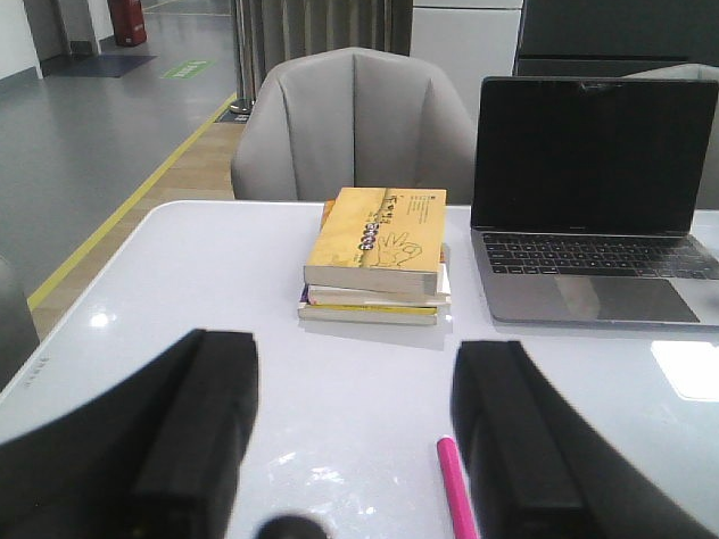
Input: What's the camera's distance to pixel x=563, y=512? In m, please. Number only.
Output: 0.071
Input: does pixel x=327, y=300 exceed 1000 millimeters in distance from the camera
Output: No
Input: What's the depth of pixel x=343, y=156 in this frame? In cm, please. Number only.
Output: 111.4
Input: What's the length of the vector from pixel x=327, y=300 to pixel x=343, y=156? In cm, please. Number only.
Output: 56.3
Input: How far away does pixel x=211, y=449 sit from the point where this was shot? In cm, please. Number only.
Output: 8.1
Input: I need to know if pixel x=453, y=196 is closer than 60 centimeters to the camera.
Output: No
